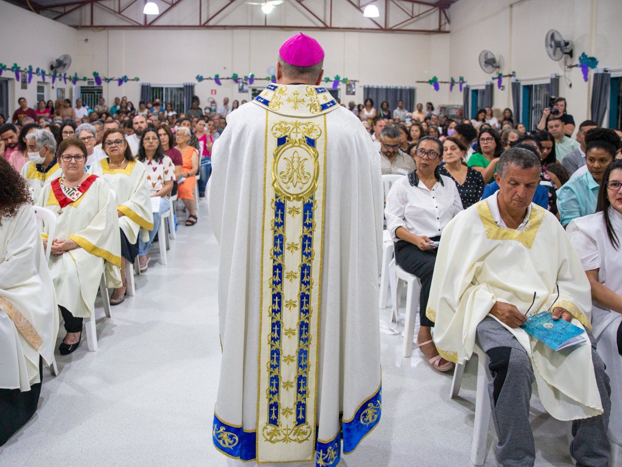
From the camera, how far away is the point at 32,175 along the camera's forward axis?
4170 millimetres

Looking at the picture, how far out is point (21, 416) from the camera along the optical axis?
2563 mm

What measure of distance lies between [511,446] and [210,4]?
55.6ft

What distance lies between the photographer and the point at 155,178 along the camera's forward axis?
5556 millimetres

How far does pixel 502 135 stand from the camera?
6.64m

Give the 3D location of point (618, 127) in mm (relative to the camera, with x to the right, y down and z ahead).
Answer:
(5063, -1748, 10026)

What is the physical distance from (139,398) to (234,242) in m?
1.28

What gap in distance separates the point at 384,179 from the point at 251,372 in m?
2.84

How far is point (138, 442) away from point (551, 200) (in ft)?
9.55

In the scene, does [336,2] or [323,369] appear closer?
[323,369]

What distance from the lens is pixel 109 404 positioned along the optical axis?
2.82 m

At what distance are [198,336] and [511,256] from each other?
1.99 m

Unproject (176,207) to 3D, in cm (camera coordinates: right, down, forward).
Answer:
(-188, -36, 833)

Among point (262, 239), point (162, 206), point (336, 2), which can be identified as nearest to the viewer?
point (262, 239)

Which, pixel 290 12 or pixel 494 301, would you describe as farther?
pixel 290 12

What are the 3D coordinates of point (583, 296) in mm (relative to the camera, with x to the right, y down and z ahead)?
(1112, 256, 2478)

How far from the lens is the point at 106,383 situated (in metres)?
3.02

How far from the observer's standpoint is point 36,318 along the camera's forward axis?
2634 millimetres

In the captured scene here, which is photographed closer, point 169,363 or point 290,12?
point 169,363

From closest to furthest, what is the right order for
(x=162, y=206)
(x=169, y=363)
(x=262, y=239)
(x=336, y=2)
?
1. (x=262, y=239)
2. (x=169, y=363)
3. (x=162, y=206)
4. (x=336, y=2)

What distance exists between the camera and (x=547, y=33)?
38.1 feet

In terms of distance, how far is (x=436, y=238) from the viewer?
3.49 metres

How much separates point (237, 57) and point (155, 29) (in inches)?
96.4
